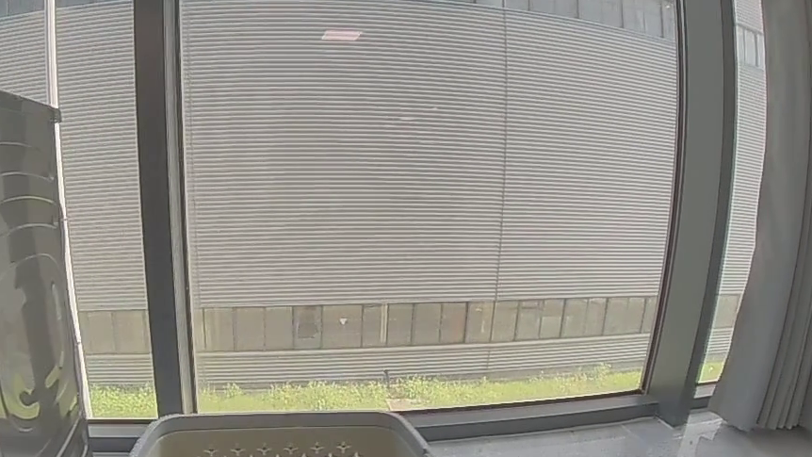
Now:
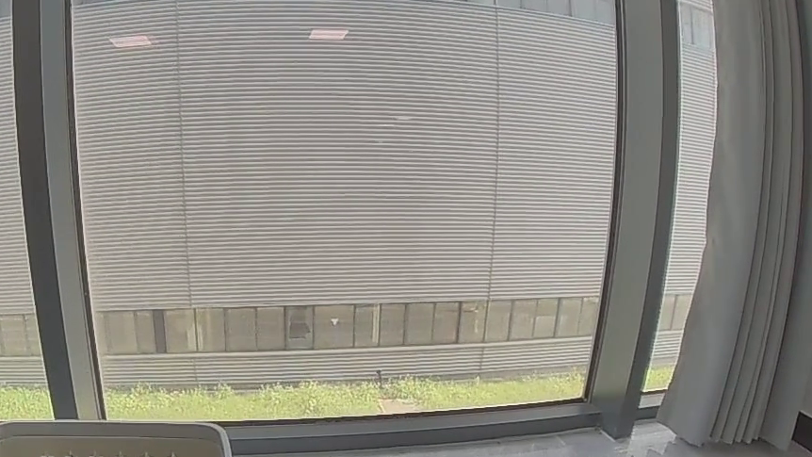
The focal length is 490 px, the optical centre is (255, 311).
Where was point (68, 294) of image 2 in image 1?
[178, 287]
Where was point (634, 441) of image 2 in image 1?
[689, 429]
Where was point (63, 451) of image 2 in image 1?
[228, 444]
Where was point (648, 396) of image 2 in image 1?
[702, 387]
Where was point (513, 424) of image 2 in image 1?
[583, 414]
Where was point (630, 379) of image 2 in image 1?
[688, 371]
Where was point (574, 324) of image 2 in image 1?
[635, 320]
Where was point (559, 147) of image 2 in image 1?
[628, 156]
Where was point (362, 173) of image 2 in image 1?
[460, 175]
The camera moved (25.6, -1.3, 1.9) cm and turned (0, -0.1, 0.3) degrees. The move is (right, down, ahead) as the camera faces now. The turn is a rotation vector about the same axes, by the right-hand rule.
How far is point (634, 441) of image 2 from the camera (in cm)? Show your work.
Same point in image 1: (689, 429)
Lens distortion: too large to triangulate
Estimated depth ≈ 115.8 cm
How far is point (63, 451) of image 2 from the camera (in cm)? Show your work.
Same point in image 1: (228, 444)
Lens distortion: too large to triangulate
Estimated depth ≈ 70.8 cm
